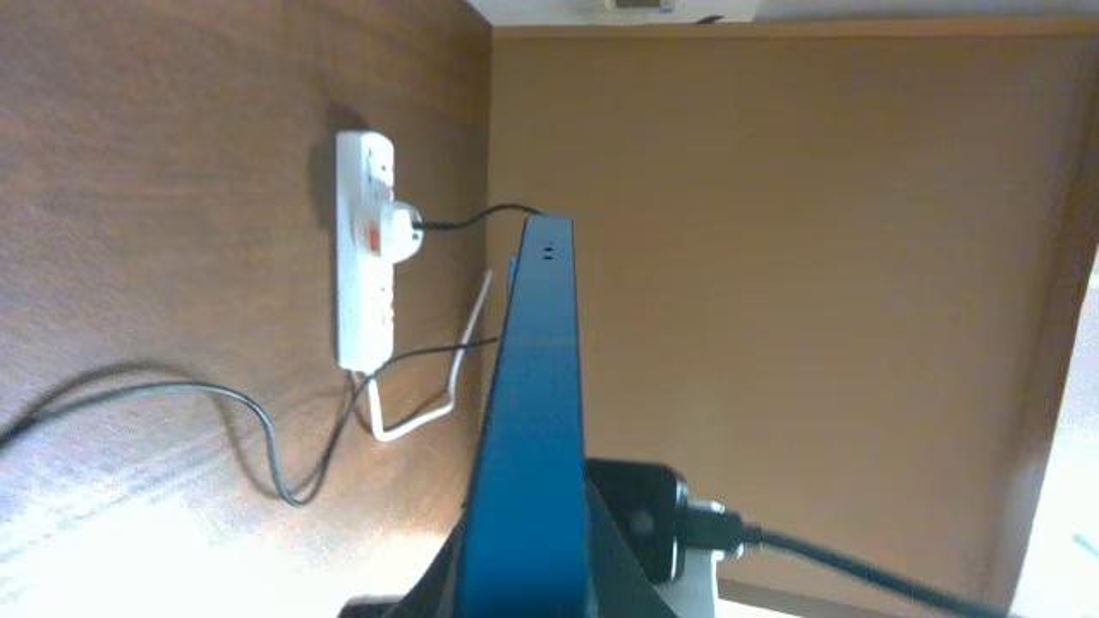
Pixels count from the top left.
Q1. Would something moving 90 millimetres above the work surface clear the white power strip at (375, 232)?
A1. yes

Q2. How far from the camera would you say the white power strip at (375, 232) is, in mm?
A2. 448

